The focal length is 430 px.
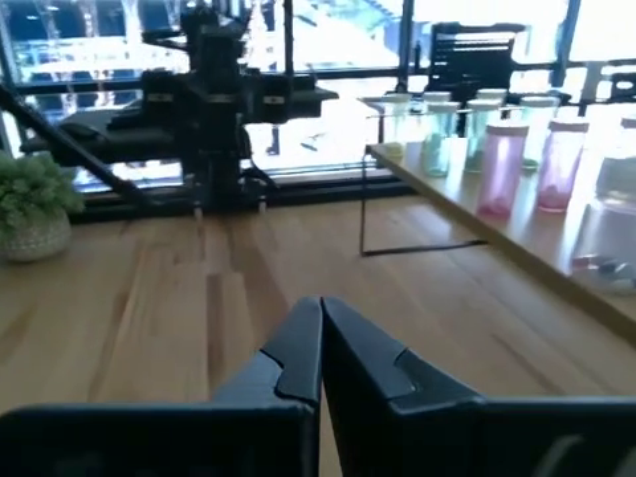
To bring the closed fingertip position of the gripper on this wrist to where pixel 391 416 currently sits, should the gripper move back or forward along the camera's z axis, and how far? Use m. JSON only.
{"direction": "back", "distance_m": 0.052}

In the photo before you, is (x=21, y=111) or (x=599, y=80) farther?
(x=599, y=80)

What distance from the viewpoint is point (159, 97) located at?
515 mm

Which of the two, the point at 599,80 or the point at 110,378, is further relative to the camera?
the point at 599,80

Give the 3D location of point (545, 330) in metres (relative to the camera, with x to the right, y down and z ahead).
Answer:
(0.217, 0.089, 0.429)

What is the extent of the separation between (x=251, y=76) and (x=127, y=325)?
1.132 ft

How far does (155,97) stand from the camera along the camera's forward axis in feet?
1.69

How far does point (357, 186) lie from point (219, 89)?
13.01 inches

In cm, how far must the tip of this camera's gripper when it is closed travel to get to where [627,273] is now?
17.2

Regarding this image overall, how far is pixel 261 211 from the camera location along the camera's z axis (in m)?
0.73

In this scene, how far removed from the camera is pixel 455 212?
0.34 m

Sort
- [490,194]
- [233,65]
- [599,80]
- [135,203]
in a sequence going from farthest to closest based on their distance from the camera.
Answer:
[599,80], [135,203], [233,65], [490,194]

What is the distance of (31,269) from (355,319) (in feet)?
1.91

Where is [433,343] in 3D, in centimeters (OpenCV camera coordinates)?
(10.7, 9.8, 40.8)

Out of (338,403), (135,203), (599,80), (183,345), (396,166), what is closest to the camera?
(338,403)

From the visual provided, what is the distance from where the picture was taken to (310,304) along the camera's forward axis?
0.10 meters

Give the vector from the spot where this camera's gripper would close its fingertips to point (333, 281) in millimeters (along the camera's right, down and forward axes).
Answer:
(15, 32, 403)

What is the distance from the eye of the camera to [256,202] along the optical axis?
0.72m

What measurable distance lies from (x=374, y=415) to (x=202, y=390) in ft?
1.04

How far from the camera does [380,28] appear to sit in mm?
3410

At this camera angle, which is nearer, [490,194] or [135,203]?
[490,194]

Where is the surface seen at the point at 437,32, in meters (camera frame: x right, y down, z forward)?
(0.673, -1.167, 2.482)

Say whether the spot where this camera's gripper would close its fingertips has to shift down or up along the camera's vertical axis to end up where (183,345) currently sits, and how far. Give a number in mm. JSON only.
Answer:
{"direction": "down", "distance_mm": 82}

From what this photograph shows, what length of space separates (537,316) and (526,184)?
0.16 m

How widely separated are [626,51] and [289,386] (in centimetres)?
445.1

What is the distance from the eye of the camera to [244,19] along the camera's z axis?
570 mm

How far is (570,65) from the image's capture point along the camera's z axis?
138.44 inches
